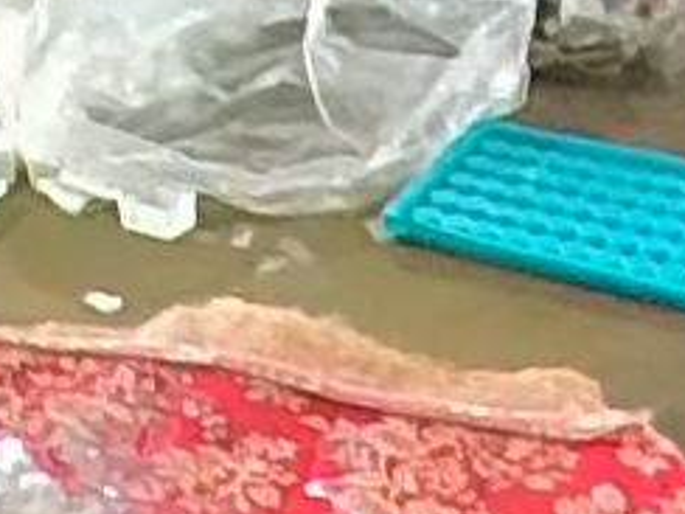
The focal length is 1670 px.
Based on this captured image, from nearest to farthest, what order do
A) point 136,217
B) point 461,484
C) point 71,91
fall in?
1. point 461,484
2. point 136,217
3. point 71,91

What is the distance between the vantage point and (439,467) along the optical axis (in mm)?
470

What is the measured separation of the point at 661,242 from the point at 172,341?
0.590ft

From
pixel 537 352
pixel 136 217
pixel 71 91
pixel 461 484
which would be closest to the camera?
pixel 461 484

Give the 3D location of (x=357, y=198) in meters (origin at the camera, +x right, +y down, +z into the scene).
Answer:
(0.006, -0.022, 0.617)

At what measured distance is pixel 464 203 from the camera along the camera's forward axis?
604mm

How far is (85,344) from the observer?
0.51 meters

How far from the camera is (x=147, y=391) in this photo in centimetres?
49.5

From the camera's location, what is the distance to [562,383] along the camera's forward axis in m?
0.49

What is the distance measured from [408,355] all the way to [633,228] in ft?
0.39

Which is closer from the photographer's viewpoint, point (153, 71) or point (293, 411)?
point (293, 411)

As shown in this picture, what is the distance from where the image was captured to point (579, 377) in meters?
0.49

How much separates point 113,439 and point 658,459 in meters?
0.15

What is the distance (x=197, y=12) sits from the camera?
675 mm

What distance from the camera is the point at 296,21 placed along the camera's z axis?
68.3 cm

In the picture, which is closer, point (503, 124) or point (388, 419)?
point (388, 419)

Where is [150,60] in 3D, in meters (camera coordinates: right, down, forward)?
(-0.079, -0.081, 0.685)

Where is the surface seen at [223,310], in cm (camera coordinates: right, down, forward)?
(-3.7, 1.6, 51.2)

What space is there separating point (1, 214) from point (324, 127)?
127 mm

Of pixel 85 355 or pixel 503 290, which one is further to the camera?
pixel 503 290

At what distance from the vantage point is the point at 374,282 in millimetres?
588

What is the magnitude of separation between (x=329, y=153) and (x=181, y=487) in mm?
200

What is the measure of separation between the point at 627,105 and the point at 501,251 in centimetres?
15.7
